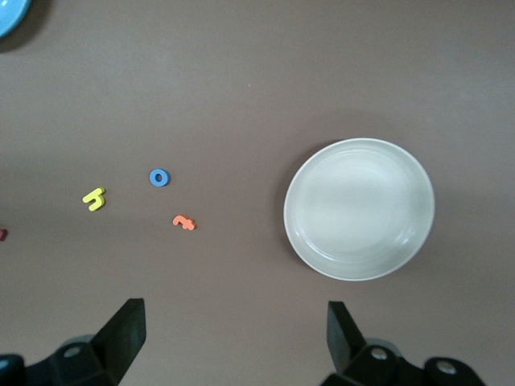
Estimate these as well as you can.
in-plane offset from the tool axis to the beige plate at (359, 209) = right by 15.3 cm, then up by 0.7 cm
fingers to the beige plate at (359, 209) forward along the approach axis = 27.2 cm
